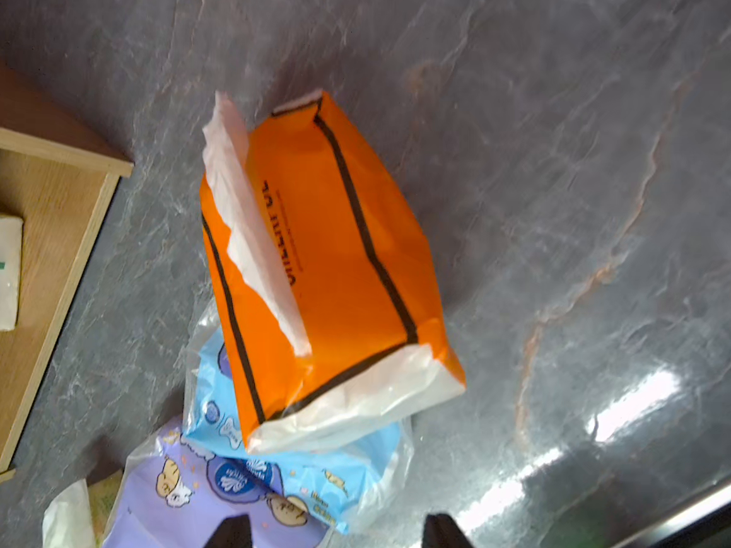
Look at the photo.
Q1. What's the camera's distance to pixel (27, 94)? (Unit: cm) Reply in plain English.
A1. I'd say 32.1 cm.

Q2. Which of these is closer to the viewer: pixel (233, 63) or pixel (620, 391)? Reply in plain English.
A2. It's pixel (620, 391).

Q3. How far away from the viewer does pixel (9, 267) sit? (Unit: cm) Reply in plain English.
A3. It's roughly 33.1 cm from the lens.

Q4. Give me the depth of pixel (240, 473). (Unit: cm) Reply in plain English.
A4. That's 26.9 cm.

Q5. Find the depth of pixel (323, 2). (Unit: cm) Reply in plain English.
A5. Its depth is about 28.5 cm.

Q6. Guess how far pixel (443, 267) is from the lens. (Unit: cm) Reply in plain English.
A6. I'd estimate 26.6 cm.

Q7. I want to know how far pixel (27, 94) is from pixel (233, 63). (Unit: cm) Reply in plain English.
A7. It's about 17.3 cm.

